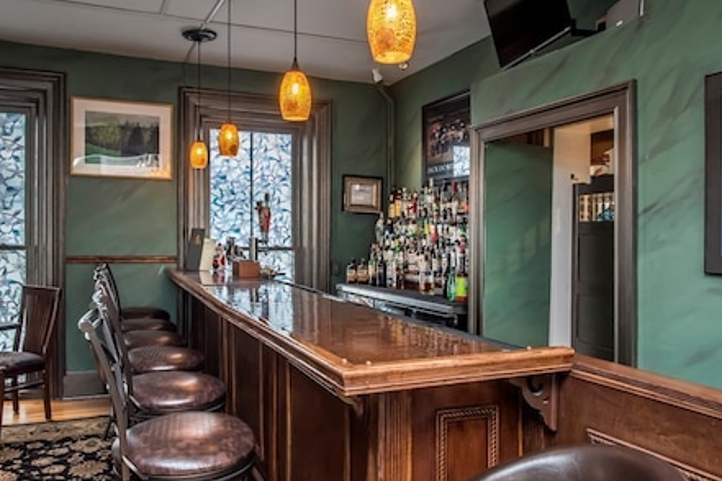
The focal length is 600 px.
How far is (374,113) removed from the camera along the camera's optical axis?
19.2ft

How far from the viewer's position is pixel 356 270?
18.3ft

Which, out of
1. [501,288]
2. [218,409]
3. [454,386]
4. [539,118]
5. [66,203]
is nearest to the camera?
[454,386]

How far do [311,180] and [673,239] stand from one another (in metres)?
3.55

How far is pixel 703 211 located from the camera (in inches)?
97.2

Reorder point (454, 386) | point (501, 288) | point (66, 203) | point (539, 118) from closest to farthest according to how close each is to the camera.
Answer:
point (454, 386) < point (539, 118) < point (501, 288) < point (66, 203)

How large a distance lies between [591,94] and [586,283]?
125 centimetres

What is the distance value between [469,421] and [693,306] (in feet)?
4.32

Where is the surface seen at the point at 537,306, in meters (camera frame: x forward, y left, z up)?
(4.14, -1.21, -0.45)

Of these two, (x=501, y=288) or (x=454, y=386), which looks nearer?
(x=454, y=386)

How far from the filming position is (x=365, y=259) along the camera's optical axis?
5.81 meters

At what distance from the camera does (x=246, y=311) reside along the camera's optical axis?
2.37m

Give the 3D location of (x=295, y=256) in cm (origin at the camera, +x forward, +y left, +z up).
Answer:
(562, 62, -15)

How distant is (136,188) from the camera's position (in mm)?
4981

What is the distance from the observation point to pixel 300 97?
2933 millimetres

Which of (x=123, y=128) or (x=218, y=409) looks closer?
(x=218, y=409)

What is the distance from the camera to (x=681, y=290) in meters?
2.56

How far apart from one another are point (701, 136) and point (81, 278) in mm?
4425

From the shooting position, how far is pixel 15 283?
15.7 feet

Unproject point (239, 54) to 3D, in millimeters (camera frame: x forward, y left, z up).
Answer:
(4911, 1012, 1549)

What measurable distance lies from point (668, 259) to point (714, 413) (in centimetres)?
138

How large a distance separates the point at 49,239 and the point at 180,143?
4.35 ft
